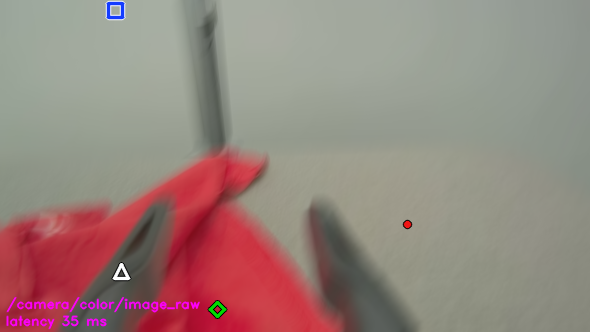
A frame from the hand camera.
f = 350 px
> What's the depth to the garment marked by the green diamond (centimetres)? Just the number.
19.3
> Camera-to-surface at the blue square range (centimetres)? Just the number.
58.7
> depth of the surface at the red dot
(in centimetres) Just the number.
28.5
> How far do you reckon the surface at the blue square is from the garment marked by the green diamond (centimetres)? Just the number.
60.0
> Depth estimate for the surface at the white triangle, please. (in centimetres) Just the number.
7.2
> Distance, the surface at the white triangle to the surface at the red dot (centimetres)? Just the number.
24.9
